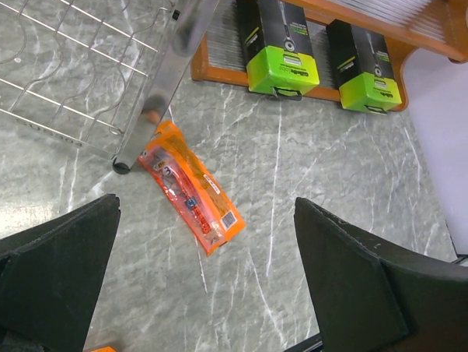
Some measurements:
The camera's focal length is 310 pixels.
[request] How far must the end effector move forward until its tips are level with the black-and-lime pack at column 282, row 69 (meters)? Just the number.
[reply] 0.311
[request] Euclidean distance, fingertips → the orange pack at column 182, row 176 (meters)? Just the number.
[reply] 0.247
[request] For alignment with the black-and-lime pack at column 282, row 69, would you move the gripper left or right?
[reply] right
